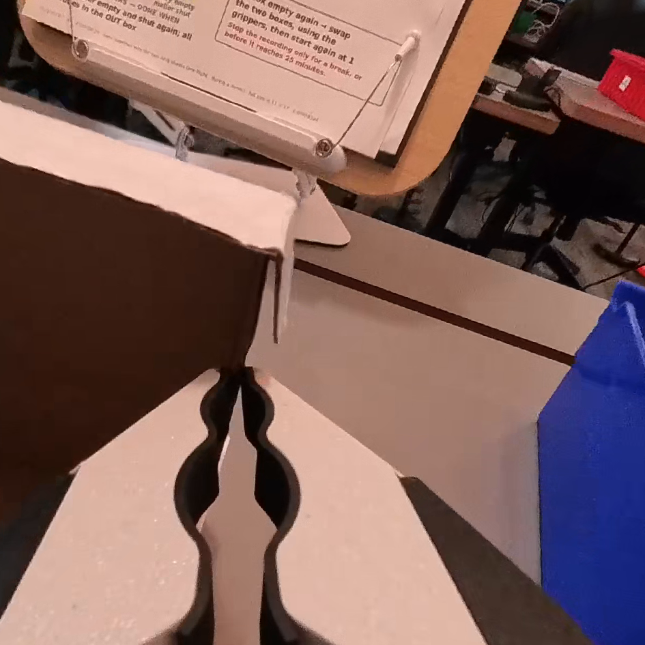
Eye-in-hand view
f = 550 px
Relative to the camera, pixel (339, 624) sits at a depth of 0.065m.
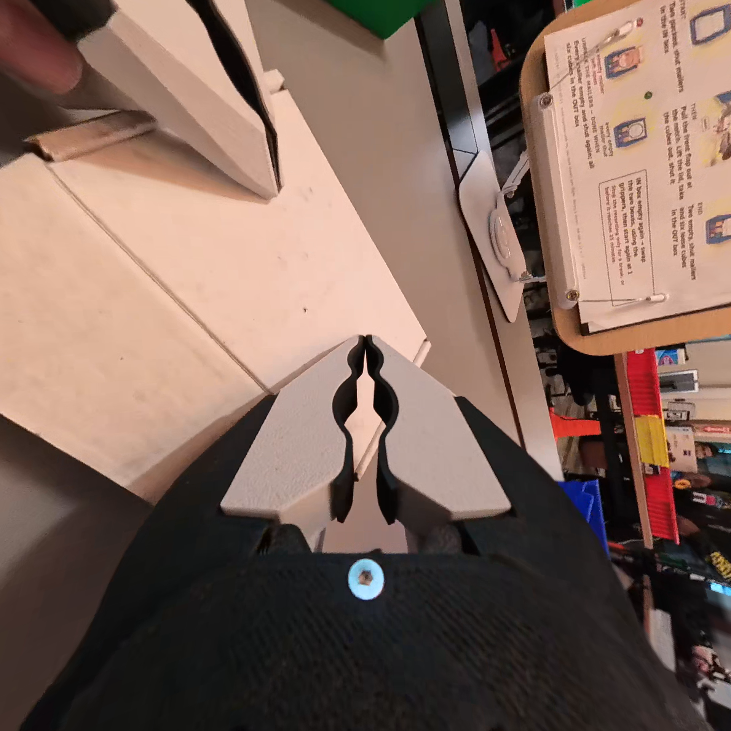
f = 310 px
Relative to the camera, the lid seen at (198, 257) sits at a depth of 0.105m.
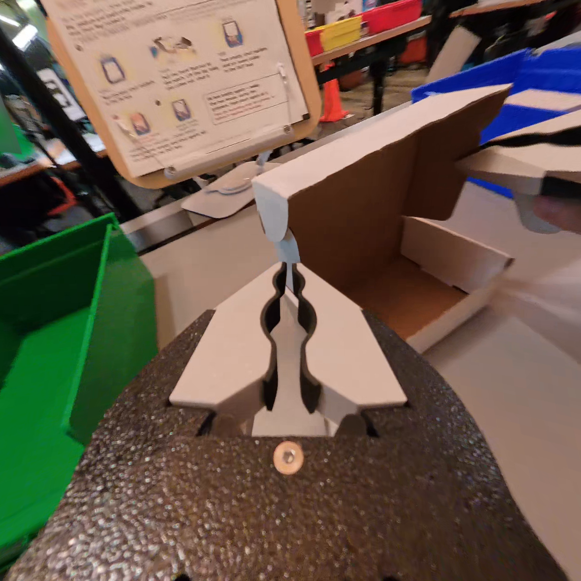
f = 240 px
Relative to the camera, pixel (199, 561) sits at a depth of 0.038m.
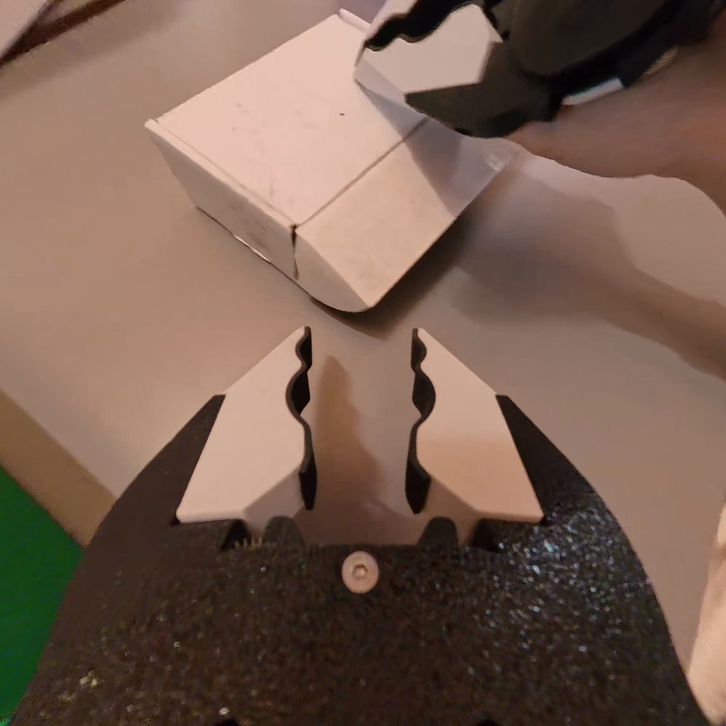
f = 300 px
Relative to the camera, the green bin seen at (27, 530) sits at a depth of 0.128m.
